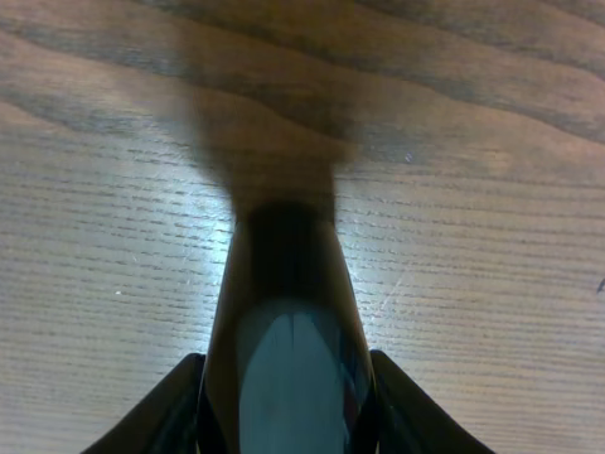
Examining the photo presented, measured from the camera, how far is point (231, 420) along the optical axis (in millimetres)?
70

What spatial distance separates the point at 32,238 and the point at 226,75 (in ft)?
0.273

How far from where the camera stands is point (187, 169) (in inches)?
4.80

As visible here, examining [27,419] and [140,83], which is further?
[27,419]

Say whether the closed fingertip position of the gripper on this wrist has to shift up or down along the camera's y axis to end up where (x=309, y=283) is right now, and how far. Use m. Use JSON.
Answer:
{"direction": "up", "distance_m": 0.022}

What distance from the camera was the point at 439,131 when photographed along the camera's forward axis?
124mm

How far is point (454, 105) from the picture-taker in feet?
0.395

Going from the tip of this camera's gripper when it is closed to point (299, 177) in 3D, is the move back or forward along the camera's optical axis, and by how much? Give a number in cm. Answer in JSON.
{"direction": "forward", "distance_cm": 3.1}

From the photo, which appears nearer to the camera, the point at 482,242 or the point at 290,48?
the point at 290,48

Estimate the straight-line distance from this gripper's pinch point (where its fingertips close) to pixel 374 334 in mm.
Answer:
70

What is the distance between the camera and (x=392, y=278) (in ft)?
0.477

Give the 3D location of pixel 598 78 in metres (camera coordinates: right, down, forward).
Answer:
(0.084, -0.042, 0.121)

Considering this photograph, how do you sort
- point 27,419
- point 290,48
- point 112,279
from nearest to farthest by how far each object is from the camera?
1. point 290,48
2. point 112,279
3. point 27,419

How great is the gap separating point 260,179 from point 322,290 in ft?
0.172

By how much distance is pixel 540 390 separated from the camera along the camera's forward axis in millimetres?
175

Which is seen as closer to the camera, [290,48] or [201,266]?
[290,48]

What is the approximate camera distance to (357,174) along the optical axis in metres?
0.127

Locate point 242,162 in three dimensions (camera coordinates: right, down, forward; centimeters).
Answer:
(-1.8, -1.9, 12.2)

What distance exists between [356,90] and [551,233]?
8.4 centimetres

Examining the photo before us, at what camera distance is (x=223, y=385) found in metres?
0.073

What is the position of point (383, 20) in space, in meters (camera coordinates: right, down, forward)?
(0.021, -0.054, 0.109)

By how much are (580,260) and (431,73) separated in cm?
8.7

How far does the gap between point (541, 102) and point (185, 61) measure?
0.334ft

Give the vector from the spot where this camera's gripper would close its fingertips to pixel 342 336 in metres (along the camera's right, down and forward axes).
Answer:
(0.014, -0.014, -0.018)

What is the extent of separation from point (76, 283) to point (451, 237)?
129mm

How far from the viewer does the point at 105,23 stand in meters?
0.103

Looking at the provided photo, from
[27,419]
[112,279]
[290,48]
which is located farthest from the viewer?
[27,419]
